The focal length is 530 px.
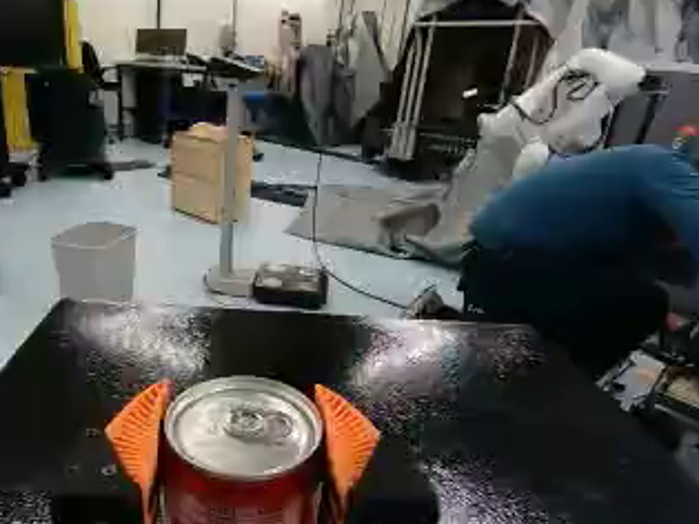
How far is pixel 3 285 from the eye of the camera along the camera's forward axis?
2.272 m

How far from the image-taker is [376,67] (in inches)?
337.03

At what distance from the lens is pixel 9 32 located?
3197mm

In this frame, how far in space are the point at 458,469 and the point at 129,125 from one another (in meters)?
7.798

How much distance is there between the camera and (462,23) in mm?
5032

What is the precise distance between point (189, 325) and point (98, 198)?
13.461 feet

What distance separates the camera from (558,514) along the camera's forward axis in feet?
1.029

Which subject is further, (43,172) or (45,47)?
(43,172)

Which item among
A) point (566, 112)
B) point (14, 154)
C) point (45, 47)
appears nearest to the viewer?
point (566, 112)

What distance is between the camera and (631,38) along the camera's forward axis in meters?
3.438

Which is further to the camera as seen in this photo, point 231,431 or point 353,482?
point 231,431

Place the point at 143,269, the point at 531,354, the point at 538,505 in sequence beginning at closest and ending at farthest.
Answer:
the point at 538,505, the point at 531,354, the point at 143,269

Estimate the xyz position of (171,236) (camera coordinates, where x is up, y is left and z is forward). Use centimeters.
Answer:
(16.7, 113.9, 331.2)

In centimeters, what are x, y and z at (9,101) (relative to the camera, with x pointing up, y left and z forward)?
(142.1, 294.5, 433.7)

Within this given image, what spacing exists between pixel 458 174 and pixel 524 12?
216.0cm

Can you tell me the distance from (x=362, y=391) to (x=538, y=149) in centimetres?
205.3

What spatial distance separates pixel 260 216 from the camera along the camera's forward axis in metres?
3.998

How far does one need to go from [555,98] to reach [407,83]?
146.09 inches

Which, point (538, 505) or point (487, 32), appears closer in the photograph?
point (538, 505)

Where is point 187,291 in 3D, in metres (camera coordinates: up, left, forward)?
(-0.144, 0.787, 2.500)

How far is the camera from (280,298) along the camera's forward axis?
247.8 centimetres

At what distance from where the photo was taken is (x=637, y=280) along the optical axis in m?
1.663

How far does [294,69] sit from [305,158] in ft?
8.330
